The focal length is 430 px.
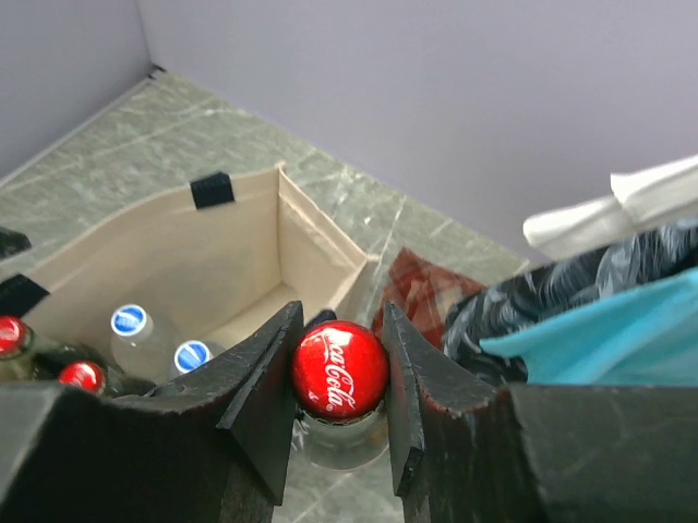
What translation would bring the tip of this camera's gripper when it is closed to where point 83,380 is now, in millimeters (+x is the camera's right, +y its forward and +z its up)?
(-175, 131, -62)

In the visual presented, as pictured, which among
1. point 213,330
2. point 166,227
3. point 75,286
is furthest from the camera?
point 213,330

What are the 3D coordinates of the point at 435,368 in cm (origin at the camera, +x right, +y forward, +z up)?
(1.6, 8.8, -2.2)

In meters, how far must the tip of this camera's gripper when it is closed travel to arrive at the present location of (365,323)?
0.494

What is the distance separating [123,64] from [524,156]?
74.8 centimetres

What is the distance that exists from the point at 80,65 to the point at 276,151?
14.29 inches

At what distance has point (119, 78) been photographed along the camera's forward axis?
2.683 feet

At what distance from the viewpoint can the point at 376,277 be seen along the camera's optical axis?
68.0 cm

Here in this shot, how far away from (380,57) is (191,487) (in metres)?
0.640

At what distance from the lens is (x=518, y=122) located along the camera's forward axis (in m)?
0.580

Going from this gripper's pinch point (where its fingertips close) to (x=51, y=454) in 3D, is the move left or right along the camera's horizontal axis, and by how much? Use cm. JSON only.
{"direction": "left", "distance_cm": 2.1}

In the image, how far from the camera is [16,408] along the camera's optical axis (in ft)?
0.109

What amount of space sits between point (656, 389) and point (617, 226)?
0.414 meters

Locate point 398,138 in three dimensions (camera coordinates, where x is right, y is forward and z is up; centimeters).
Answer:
(6.7, 69.7, 19.5)

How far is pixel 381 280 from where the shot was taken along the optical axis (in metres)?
0.678

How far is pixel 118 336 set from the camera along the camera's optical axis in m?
0.389

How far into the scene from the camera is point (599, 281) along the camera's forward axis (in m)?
0.348

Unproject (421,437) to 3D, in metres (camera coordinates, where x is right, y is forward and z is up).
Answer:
(0.010, 0.065, -0.027)

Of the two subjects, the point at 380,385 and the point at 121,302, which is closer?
the point at 380,385

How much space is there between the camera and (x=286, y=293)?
63.3 cm

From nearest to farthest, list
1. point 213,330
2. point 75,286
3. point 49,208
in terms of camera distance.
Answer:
point 75,286, point 213,330, point 49,208

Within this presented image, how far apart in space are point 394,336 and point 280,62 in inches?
27.46

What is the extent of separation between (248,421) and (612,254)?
0.342 meters

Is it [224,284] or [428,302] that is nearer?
[224,284]

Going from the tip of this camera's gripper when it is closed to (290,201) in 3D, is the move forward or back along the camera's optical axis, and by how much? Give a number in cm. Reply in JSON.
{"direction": "forward", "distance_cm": 29.0}

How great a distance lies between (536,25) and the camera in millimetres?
488

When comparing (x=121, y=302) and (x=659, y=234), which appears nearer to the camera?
(x=659, y=234)
